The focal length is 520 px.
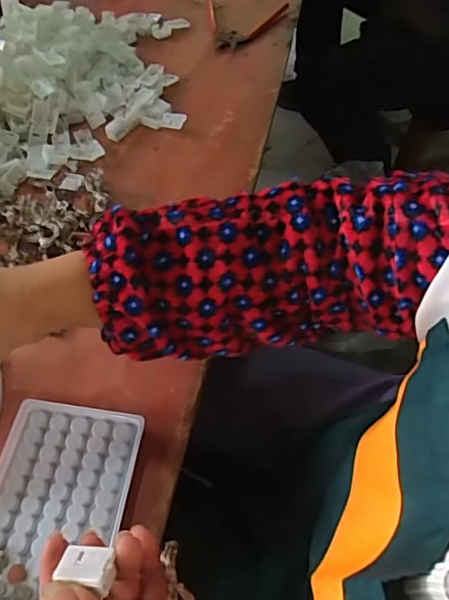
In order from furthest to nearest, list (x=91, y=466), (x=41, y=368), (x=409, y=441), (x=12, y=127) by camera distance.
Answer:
(x=12, y=127)
(x=41, y=368)
(x=91, y=466)
(x=409, y=441)

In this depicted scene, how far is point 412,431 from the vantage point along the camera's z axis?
289 millimetres

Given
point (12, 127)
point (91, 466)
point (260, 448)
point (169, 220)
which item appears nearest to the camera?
point (169, 220)

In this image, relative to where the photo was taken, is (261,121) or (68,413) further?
(261,121)

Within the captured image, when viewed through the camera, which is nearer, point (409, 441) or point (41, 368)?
point (409, 441)

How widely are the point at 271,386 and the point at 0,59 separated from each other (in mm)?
456

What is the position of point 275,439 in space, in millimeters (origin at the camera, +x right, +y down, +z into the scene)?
(43, 119, 460)

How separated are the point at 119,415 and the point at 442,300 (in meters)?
0.230

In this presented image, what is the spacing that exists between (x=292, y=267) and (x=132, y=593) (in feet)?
0.663

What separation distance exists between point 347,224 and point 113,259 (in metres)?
0.142

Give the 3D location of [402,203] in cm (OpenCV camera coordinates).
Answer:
(10.0, -5.5, 30.1)

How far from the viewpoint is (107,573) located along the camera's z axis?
0.254 meters

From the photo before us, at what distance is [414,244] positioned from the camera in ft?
0.985

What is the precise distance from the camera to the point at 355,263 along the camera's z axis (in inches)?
12.82

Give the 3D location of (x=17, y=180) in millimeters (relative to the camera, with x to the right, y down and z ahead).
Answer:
(-218, -126, 533)

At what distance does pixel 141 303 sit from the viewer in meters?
0.305

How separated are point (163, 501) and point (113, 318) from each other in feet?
0.438

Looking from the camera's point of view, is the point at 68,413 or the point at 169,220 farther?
the point at 68,413

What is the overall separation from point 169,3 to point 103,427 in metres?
0.667

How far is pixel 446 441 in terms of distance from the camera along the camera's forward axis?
272 millimetres

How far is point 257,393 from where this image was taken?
479 millimetres

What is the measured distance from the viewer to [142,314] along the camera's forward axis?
0.310 metres

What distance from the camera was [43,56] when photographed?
56.9 centimetres
